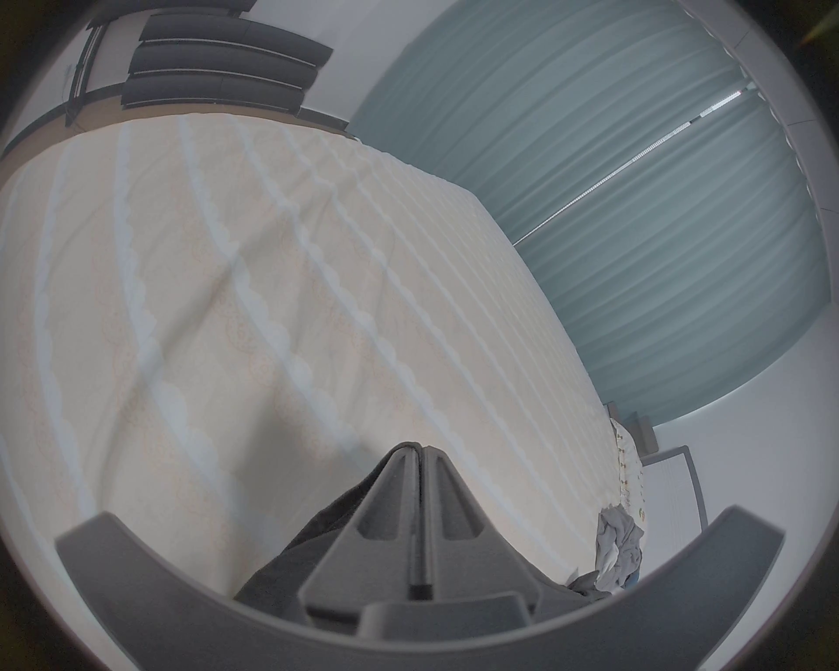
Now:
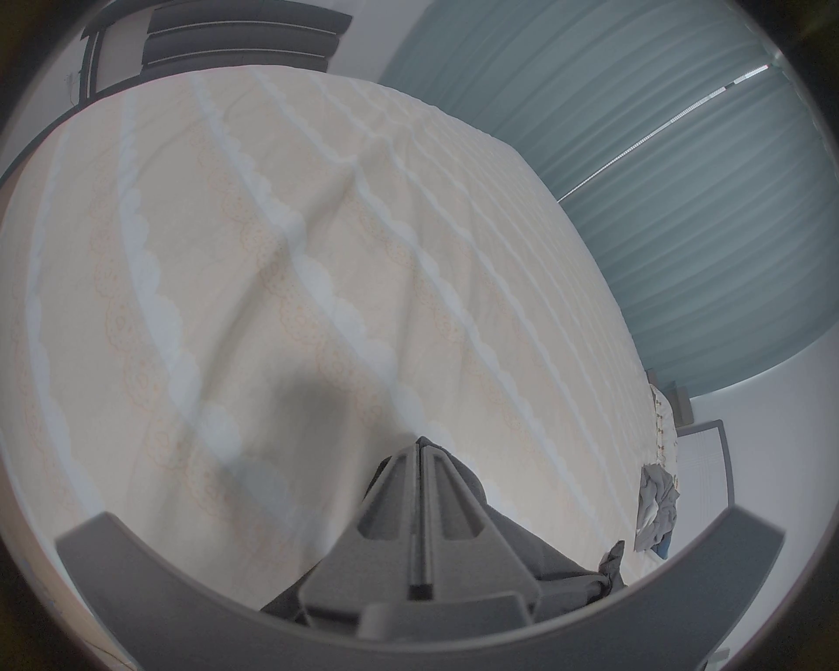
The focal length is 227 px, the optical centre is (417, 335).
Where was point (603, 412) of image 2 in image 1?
[541, 480]
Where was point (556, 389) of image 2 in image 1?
[469, 480]
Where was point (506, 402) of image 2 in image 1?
hidden
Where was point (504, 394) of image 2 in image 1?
hidden
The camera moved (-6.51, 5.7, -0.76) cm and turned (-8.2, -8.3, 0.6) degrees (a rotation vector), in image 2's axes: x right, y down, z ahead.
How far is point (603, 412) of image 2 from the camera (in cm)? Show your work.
Match in image 1: (541, 480)
Lens distortion: too large to triangulate
Depth by eye ≈ 29.2 cm
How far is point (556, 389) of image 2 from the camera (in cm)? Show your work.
Match in image 1: (469, 480)
Lens distortion: too large to triangulate
Depth by eye ≈ 21.7 cm
